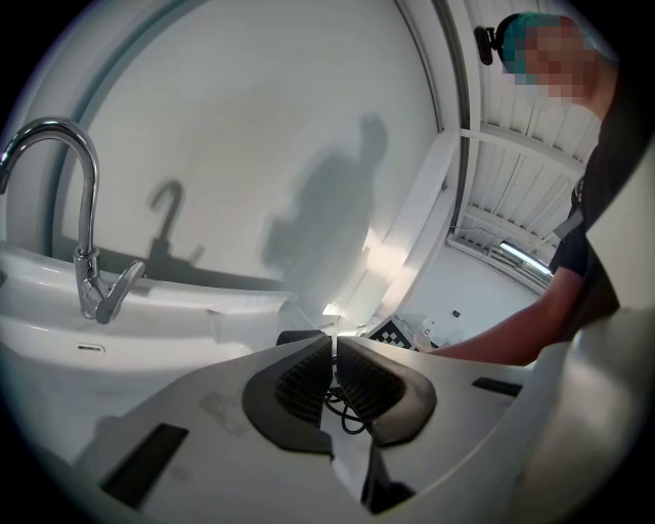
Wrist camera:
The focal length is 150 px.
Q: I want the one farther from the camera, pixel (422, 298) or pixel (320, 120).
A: pixel (422, 298)
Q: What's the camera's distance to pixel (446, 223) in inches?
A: 97.2
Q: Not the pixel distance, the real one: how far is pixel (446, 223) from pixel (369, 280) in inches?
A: 95.8
